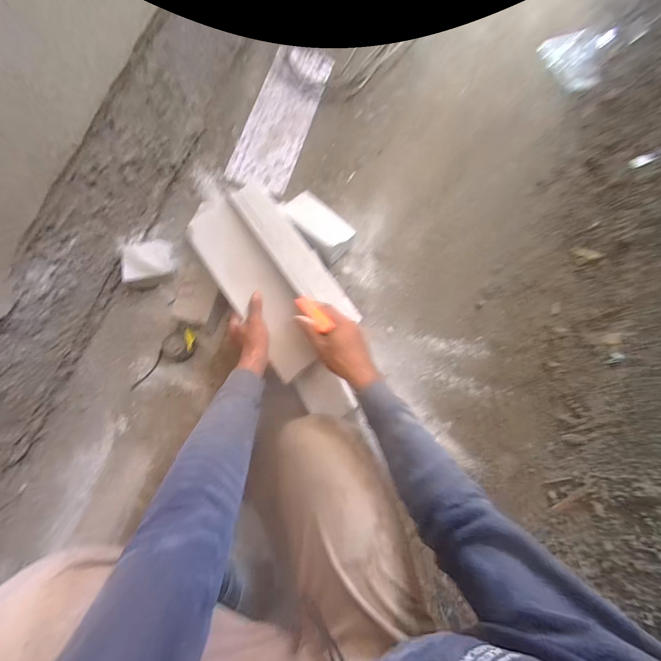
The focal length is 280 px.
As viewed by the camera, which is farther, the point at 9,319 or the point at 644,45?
the point at 644,45

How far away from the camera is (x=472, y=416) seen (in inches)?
27.70

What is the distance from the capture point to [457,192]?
788 mm

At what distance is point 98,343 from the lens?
73.2 centimetres

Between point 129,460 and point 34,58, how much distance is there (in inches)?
29.97

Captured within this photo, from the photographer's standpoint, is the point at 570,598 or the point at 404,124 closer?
the point at 570,598

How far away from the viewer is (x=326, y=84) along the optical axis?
0.879m

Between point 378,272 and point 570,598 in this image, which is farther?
point 378,272

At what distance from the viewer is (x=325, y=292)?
0.578 m

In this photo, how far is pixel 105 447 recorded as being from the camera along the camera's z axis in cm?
67.5

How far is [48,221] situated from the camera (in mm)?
540

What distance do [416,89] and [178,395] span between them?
1.131 metres

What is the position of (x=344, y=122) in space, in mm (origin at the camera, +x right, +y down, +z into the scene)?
(42, -624, 843)

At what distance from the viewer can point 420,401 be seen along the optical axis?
71.0 centimetres

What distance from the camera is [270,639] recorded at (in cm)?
36.3

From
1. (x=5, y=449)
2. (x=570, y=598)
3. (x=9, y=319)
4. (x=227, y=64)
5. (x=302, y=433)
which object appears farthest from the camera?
(x=227, y=64)

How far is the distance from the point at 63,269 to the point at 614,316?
1.340 metres

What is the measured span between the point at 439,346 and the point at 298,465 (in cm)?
48.8

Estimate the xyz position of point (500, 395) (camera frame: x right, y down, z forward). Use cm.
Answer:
(42.9, 16.5, 70.8)

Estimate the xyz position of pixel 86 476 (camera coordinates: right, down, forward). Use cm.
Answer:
(-57.6, 34.6, 66.2)

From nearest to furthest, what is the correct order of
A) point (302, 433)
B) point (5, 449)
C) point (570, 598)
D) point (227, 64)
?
point (570, 598)
point (302, 433)
point (5, 449)
point (227, 64)

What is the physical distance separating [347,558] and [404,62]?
125.5 centimetres

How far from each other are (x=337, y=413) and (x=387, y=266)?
0.410 m
